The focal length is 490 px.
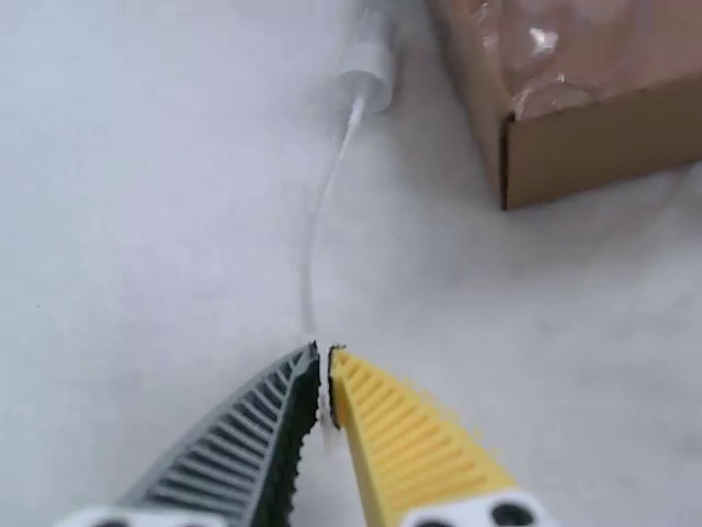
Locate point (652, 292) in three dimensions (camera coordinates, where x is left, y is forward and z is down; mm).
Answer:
(-91, 152, 8)

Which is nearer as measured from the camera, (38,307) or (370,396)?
(370,396)

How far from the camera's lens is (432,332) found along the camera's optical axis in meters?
0.165

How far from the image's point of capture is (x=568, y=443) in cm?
14.3

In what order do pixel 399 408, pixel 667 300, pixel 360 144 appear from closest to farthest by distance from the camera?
pixel 399 408 → pixel 667 300 → pixel 360 144

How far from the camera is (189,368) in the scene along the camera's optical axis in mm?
185

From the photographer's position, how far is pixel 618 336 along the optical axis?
150 mm

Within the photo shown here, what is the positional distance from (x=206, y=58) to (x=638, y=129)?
19.3 centimetres

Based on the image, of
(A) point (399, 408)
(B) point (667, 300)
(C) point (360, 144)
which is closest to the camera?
(A) point (399, 408)

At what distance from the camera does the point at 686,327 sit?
146 millimetres

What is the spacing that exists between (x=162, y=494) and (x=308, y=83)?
18.2 cm

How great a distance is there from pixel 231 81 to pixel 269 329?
0.123m

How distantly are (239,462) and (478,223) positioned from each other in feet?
0.386

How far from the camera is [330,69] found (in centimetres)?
21.9

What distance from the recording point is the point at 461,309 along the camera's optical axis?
165 mm

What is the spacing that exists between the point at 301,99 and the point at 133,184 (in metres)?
0.085

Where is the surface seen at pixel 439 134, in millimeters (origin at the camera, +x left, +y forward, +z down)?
(-33, 192, -50)

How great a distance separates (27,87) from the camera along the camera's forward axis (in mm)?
274

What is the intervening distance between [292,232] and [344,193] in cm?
2.6

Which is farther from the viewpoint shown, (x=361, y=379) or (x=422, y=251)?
(x=422, y=251)

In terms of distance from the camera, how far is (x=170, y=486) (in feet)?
0.276

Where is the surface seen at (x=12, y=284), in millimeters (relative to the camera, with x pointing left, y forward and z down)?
(154, 224, 9)

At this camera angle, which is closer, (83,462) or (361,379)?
(361,379)
